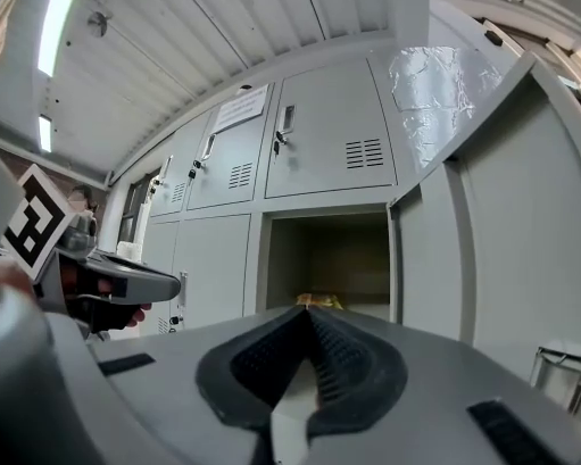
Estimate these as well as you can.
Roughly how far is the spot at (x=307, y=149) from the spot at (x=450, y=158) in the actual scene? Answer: Roughly 0.275 metres in a straight line.
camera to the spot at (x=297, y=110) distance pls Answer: Its depth is about 0.368 metres.
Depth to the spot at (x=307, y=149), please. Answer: Roughly 0.334 metres.
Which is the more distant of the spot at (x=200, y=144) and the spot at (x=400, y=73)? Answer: Looks like the spot at (x=200, y=144).
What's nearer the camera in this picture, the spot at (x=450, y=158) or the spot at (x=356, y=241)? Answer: The spot at (x=450, y=158) is nearer the lens.
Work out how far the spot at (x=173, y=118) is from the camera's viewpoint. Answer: I'd say 1.614 metres.
